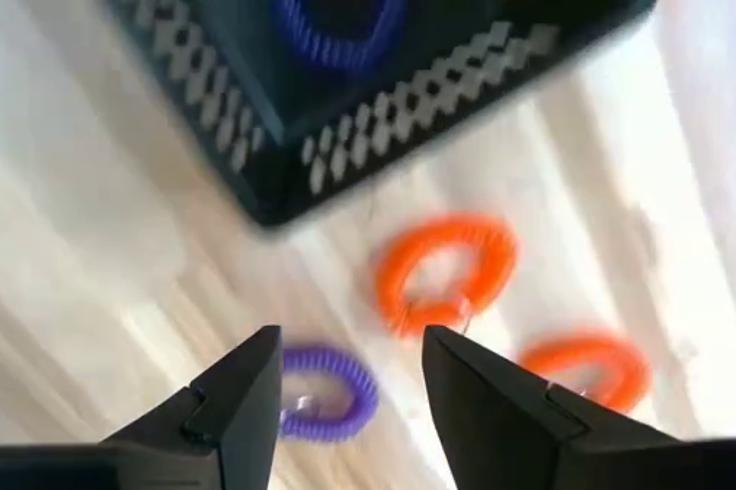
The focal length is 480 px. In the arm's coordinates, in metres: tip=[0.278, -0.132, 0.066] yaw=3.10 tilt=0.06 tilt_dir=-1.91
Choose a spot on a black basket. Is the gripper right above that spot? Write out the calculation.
Black basket: at (301, 128)
Going straight down, the gripper lands at: (337, 251)
Offset right in the picture ~ -0.013 m
Offset up in the picture ~ 0.046 m
Picture right, in the arm's axes = (cos(yaw), sin(yaw)) = (cos(3.10), sin(3.10)) = (-0.999, 0.042)
Picture up, in the arm's axes = (-sin(yaw), cos(yaw)) = (-0.042, -0.999)
Move = offset right * picture right + offset up * picture up = -0.013 * (-0.999, 0.042) + 0.046 * (-0.042, -0.999) = (0.011, -0.046) m
Target = tip + move = (0.278, -0.132) + (0.011, -0.046) = (0.289, -0.178) m
Distance to move = sqrt(0.011**2 + (-0.046)**2) = 0.047 m
Lined up (within 0.02 m)? 0.047 >= 0.02, so no
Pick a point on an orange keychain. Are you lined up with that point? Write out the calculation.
Orange keychain: at (479, 231)
Going straight down, the gripper lands at: (337, 251)
Offset right in the picture ~ 0.054 m
Offset up in the picture ~ 0.008 m
Picture right, in the arm's axes = (cos(yaw), sin(yaw)) = (cos(3.10), sin(3.10)) = (-0.999, 0.042)
Picture up, in the arm's axes = (-sin(yaw), cos(yaw)) = (-0.042, -0.999)
Move = offset right * picture right + offset up * picture up = 0.054 * (-0.999, 0.042) + 0.008 * (-0.042, -0.999) = (-0.054, -0.006) m
Target = tip + move = (0.278, -0.132) + (-0.054, -0.006) = (0.224, -0.138) m
Distance to move = sqrt((-0.054)**2 + (-0.006)**2) = 0.054 m
Lined up (within 0.02 m)? 0.054 >= 0.02, so no
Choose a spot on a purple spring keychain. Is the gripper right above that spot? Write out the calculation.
Purple spring keychain: at (312, 356)
Going straight down, the gripper lands at: (337, 251)
Offset right in the picture ~ -0.009 m
Offset up in the picture ~ -0.045 m
Picture right, in the arm's axes = (cos(yaw), sin(yaw)) = (cos(3.10), sin(3.10)) = (-0.999, 0.042)
Picture up, in the arm's axes = (-sin(yaw), cos(yaw)) = (-0.042, -0.999)
Move = offset right * picture right + offset up * picture up = -0.009 * (-0.999, 0.042) + (-0.045) * (-0.042, -0.999) = (0.011, 0.045) m
Target = tip + move = (0.278, -0.132) + (0.011, 0.045) = (0.289, -0.087) m
Distance to move = sqrt(0.011**2 + 0.045**2) = 0.046 m
Lined up (within 0.02 m)? 0.046 >= 0.02, so no
